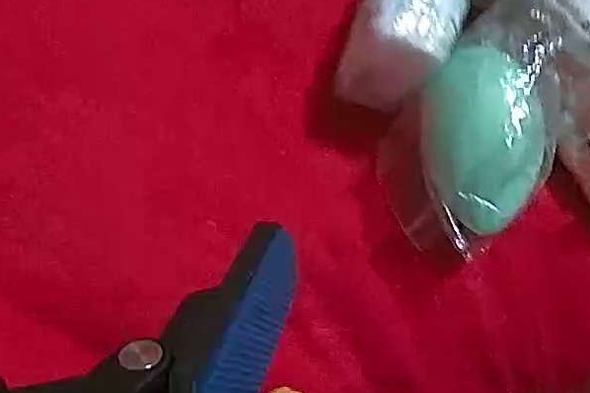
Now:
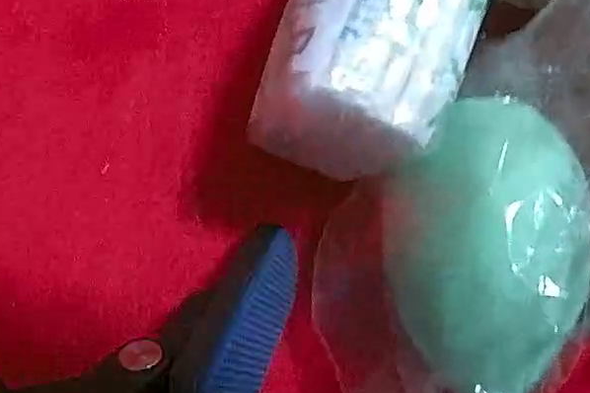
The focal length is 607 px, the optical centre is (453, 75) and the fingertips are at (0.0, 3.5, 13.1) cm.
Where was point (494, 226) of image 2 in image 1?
[482, 106]
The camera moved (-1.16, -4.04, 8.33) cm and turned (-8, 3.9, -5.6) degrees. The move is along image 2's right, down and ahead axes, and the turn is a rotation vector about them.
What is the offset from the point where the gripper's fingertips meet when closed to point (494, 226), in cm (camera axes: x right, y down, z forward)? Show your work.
In image 1: (482, 106)
Lens distortion: small
Corrected for the turn = (482, 106) rotated by (8, -3.9, 5.6) degrees = (442, 22)
Parallax in y = 22 - 226 = -204 px
Pixels from centre = 22 - 75 = -53 px
Depth = (focal length * move down - pixels from centre * move ahead) / parallax = (607 * (-4.04) - (-53) * 8.33) / (-204) = (-2452.28 - (-441.49)) / (-204) = -2010.79 / (-204) = 9.9 cm
Right of the camera = (x - centre x) * depth / focal length = (494 - 453) * 9.9 / 607 = 0.7 cm
Down from the camera = (y - centre y) * depth / focal length = (226 - 75) * 9.9 / 607 = 2.5 cm
Offset = (right, down, depth) - fingertips = (0.7, 2.5, 9.9) - (0.0, 3.5, 13.1) = (0.7, -1.0, -3.2) cm
Between the fingers? maybe
